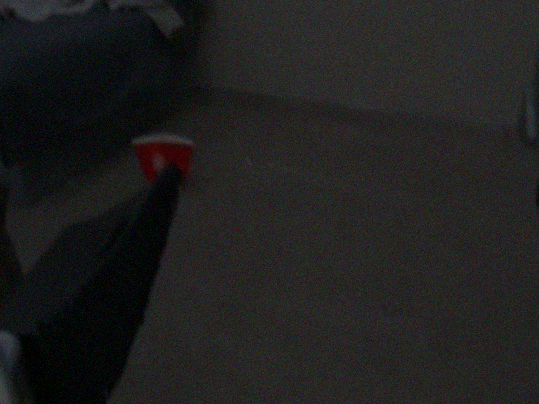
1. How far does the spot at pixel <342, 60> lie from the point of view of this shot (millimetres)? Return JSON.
{"value_mm": 1435}
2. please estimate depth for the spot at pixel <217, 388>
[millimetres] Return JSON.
{"value_mm": 656}
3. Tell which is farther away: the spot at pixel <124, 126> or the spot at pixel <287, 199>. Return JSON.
{"value": "spot at pixel <124, 126>"}
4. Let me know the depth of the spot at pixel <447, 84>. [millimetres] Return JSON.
{"value_mm": 1330}
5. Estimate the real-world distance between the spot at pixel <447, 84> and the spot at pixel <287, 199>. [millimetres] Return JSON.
{"value_mm": 682}
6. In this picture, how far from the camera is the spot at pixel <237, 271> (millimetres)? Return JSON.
{"value_mm": 860}
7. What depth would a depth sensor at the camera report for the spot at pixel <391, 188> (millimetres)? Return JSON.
{"value_mm": 1049}
